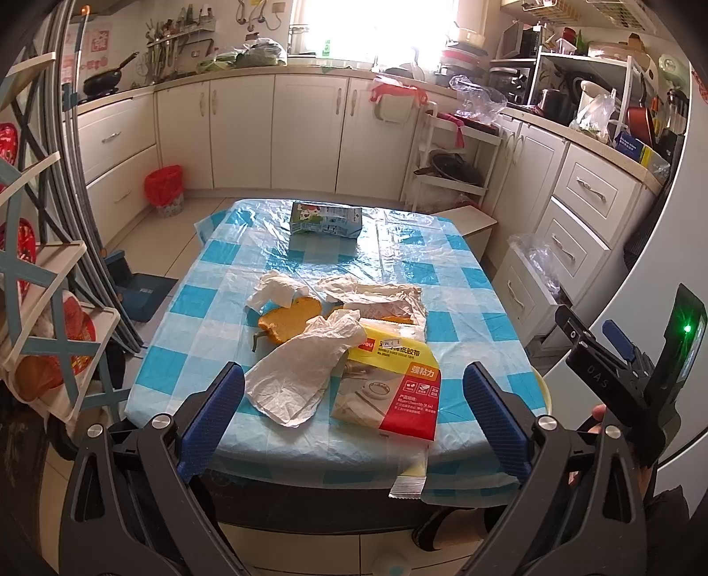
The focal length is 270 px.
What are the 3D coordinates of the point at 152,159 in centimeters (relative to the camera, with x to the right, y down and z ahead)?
(-116.2, -75.2, 113.9)

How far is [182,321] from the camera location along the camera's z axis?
0.982 ft

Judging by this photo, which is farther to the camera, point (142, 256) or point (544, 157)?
point (142, 256)

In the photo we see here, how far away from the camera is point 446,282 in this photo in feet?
1.407

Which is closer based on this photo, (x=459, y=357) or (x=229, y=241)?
(x=459, y=357)

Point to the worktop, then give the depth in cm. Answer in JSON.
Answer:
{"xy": [213, 283], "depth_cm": 35.9}

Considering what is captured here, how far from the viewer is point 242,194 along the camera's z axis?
1.450 metres

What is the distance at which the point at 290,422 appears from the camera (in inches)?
8.98

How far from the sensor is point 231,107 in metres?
1.093

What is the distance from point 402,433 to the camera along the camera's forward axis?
226 millimetres

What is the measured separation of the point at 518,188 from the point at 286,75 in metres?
1.200

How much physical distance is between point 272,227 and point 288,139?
3.378ft

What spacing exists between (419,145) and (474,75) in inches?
29.33

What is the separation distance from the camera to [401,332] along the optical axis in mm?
299

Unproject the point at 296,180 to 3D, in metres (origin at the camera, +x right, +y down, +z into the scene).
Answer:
(-0.308, -0.600, 1.417)

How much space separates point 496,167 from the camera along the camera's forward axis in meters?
1.093

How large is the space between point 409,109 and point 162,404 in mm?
1347

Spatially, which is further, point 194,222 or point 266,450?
point 194,222
